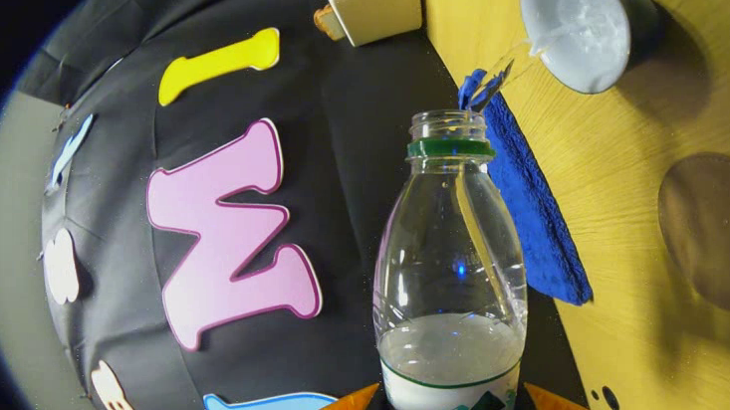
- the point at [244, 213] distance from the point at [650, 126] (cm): 49.9
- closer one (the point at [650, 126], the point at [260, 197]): point at [650, 126]
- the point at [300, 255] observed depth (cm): 44.2
